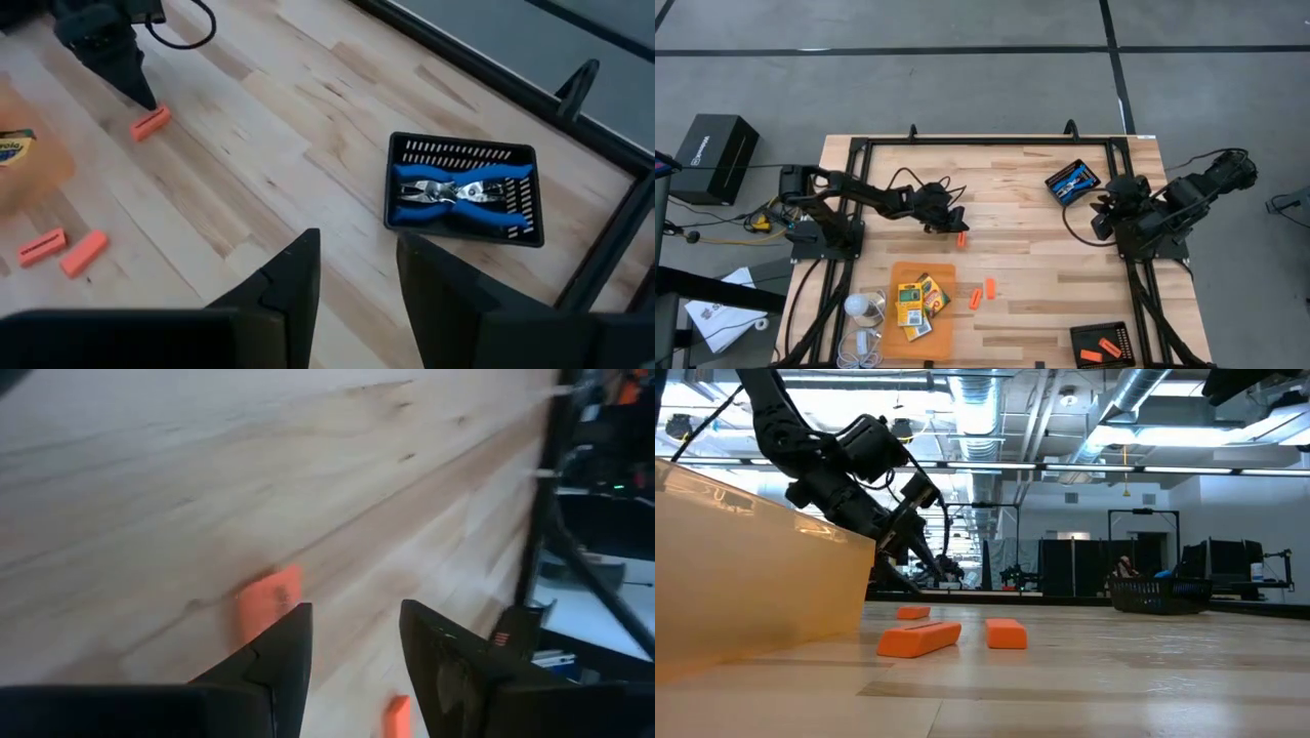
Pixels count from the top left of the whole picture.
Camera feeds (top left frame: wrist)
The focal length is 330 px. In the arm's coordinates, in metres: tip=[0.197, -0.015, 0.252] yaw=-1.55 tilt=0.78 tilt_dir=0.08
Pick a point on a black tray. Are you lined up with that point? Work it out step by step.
Black tray: pixel (399, 205)
Where the gripper would land if lowered vertically: (352, 305)
Offset right in the picture ~ 0.055 m
Offset up in the picture ~ 0.105 m
Picture right, in the arm's axes = (cos(yaw), sin(yaw)) = (cos(-1.55), sin(-1.55)) = (0.021, -1.000)
Picture up, in the arm's axes = (-sin(yaw), cos(yaw)) = (1.000, 0.021)
Move = offset right * picture right + offset up * picture up = 0.055 * (0.021, -1.000) + 0.105 * (1.000, 0.021) = (0.106, -0.053) m
New position = tip + move = (0.197, -0.015) + (0.106, -0.053) = (0.303, -0.068) m
Distance to move = sqrt(0.106**2 + (-0.053)**2) = 0.119 m
Lined up (within 0.02 m)? 0.119 >= 0.02, so no
